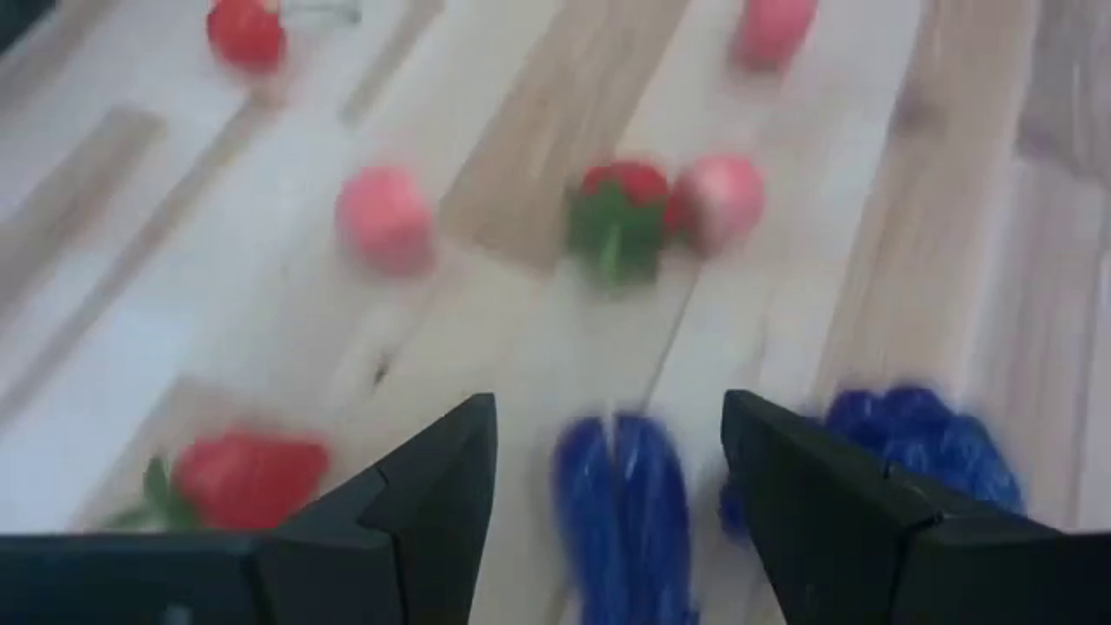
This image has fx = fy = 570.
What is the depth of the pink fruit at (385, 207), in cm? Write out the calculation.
Real size ≈ 3.1 cm
Edge pixels: (385, 167), (385, 271)
Apparent size = 271 - 167 = 104 px
Depth = focal length · real size / apparent size = 570 · 3.1 / 104 = 17.0 cm
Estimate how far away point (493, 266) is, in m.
0.185
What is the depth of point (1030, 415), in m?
0.168
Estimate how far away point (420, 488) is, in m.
0.067
